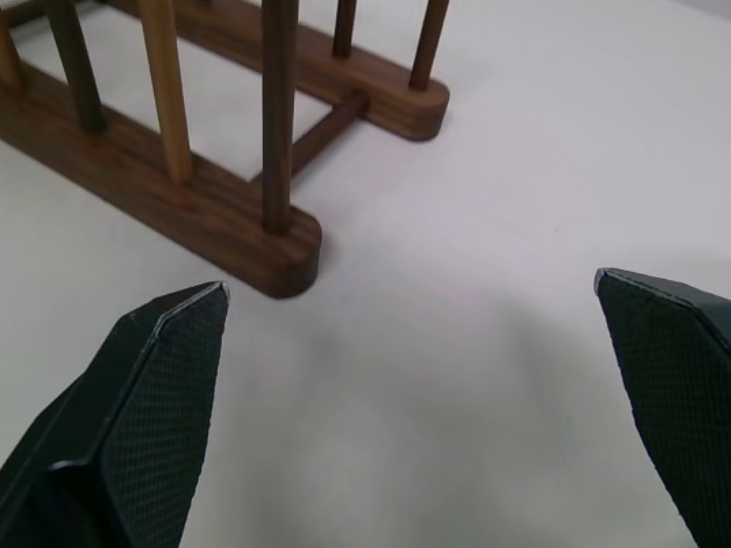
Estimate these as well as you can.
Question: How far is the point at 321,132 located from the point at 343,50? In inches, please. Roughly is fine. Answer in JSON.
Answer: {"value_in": 2}

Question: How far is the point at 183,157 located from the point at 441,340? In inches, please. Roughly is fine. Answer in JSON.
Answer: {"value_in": 4}

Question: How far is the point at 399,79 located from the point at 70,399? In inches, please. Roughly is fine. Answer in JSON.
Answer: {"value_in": 8}

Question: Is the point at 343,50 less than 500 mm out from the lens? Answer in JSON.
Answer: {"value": true}

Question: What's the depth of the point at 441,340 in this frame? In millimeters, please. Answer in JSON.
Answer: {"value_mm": 163}

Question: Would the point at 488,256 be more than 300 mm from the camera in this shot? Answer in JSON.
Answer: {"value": false}

